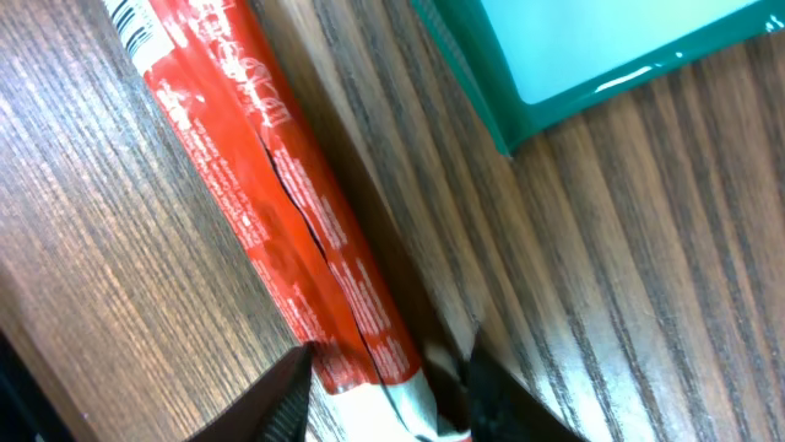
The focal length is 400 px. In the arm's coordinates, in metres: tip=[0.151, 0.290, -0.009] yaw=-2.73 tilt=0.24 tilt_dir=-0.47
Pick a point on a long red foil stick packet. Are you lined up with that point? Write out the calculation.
Long red foil stick packet: pixel (194, 42)
Spot straight below the gripper: (387, 366)
Gap right in the picture ≈ -0.036 m
Gap up in the picture ≈ 0.072 m
Picture right, in the arm's axes = (cos(yaw), sin(yaw)) = (cos(-2.73), sin(-2.73)) = (-0.916, -0.400)
Picture up, in the arm's axes = (-sin(yaw), cos(yaw)) = (0.400, -0.916)
Move = gap right · picture right + gap up · picture up = -0.036 · (-0.916, -0.400) + 0.072 · (0.400, -0.916) = (0.062, -0.052) m
Target = tip + move = (0.151, 0.290) + (0.062, -0.052) = (0.213, 0.238) m
Distance to move = √(0.062² + (-0.052)²) = 0.081 m
Lined up (within 0.02 m)? 0.081 ≥ 0.02, so no
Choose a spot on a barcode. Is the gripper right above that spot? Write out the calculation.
Barcode: pixel (145, 41)
Spot straight below the gripper: (387, 366)
Gap right in the picture ≈ -0.048 m
Gap up in the picture ≈ 0.072 m
Picture right, in the arm's axes = (cos(yaw), sin(yaw)) = (cos(-2.73), sin(-2.73)) = (-0.916, -0.400)
Picture up, in the arm's axes = (-sin(yaw), cos(yaw)) = (0.400, -0.916)
Move = gap right · picture right + gap up · picture up = -0.048 · (-0.916, -0.400) + 0.072 · (0.400, -0.916) = (0.073, -0.047) m
Target = tip + move = (0.151, 0.290) + (0.073, -0.047) = (0.224, 0.243) m
Distance to move = √(0.073² + (-0.047)²) = 0.087 m
Lined up (within 0.02 m)? 0.087 ≥ 0.02, so no
